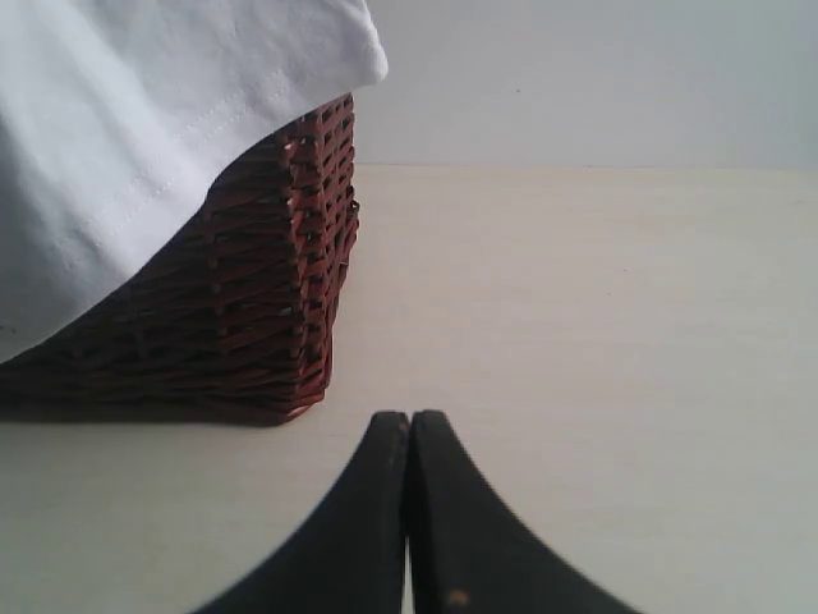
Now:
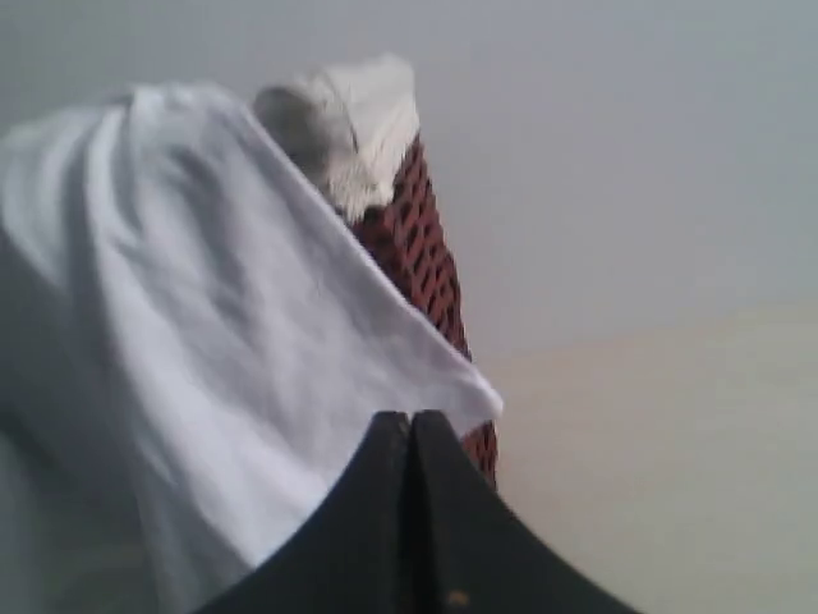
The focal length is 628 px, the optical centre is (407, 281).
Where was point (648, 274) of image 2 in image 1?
[553, 100]
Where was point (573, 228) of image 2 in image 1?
[494, 22]
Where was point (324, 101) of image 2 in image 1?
out of view
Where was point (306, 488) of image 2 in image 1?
[108, 60]
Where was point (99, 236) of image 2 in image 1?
out of view
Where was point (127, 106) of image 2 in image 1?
out of view
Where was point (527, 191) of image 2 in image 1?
out of view
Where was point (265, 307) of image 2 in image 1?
out of view
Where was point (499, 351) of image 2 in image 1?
[381, 147]
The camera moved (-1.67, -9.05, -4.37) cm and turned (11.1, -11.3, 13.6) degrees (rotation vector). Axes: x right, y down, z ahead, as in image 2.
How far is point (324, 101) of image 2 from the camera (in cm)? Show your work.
In image 1: out of view, so can't triangulate
Depth by eye: about 22.3 cm
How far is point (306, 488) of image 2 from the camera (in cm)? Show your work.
In image 1: (108, 60)
Lens distortion: small
With the camera's turn undone = (108, 60) rotated by (-11.1, 11.3, -13.6) degrees = (231, 253)
Parallax in y = 253 - 488 = -235 px
Pixels from centre = 253 - 281 = -28 px
Depth = (focal length * move down - pixels from centre * move ahead) / parallax = (628 * (-9.05) - (-28) * (-4.37)) / (-235) = (-5683.4 - 122.36) / (-235) = -5805.76 / (-235) = 24.7 cm
